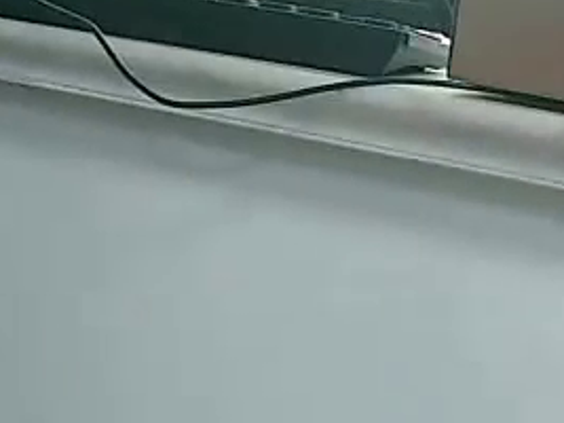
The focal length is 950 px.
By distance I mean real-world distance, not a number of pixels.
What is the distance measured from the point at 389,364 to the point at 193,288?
0.351ft

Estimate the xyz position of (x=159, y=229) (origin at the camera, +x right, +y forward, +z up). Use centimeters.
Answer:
(-6.0, 48.1, -0.9)

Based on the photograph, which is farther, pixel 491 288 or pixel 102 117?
pixel 102 117

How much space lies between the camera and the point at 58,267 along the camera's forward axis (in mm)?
514

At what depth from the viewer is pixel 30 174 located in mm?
511

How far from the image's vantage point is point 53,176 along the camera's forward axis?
19.87 inches

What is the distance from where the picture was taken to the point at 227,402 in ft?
1.578

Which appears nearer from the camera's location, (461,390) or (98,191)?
(461,390)

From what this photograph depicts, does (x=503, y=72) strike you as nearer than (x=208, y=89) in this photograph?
Yes

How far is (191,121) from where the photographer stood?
1.517ft

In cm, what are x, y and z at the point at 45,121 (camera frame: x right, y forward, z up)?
(-11.6, 50.1, 4.4)

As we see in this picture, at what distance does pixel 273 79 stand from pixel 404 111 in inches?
2.32

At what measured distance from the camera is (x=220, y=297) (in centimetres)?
47.2

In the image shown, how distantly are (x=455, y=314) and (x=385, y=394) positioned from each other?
2.14 inches

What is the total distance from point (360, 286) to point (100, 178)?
145 millimetres

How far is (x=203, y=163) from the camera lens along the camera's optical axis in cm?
46.4

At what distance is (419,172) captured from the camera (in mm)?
415

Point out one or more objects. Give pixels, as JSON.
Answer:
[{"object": "window ledge", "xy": [241, 127]}]
